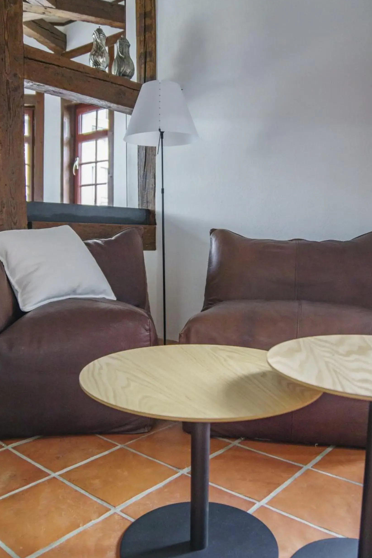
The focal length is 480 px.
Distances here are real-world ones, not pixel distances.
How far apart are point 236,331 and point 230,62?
6.37 feet

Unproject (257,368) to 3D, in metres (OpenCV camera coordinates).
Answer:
(0.19, 0.24, 1.29)

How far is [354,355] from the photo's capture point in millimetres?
1223

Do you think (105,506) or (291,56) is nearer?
(105,506)

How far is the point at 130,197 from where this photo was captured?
3872 millimetres

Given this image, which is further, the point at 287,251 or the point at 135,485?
the point at 287,251

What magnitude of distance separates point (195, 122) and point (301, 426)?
7.11 feet

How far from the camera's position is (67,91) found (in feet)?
9.69

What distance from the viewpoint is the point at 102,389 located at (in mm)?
1066

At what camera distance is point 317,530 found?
53.6 inches

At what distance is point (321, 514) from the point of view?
4.71 ft

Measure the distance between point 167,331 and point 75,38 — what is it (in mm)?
3740

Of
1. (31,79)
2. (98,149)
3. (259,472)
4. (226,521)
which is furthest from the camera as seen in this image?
(98,149)

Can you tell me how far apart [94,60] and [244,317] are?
2265 mm

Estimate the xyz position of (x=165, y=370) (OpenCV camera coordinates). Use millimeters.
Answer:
(-52, 234, 1228)

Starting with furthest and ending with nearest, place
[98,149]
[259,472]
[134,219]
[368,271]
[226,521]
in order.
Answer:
[98,149], [134,219], [368,271], [259,472], [226,521]

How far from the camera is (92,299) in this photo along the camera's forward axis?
7.31 ft

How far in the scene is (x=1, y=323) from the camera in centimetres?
197

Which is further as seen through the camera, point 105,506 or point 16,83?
point 16,83

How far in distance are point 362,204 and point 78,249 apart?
1.52 meters

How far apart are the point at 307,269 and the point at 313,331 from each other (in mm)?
547

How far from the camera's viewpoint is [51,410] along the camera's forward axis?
6.22 ft

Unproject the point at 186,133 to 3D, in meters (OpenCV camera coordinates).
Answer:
(0.00, -0.87, 2.91)
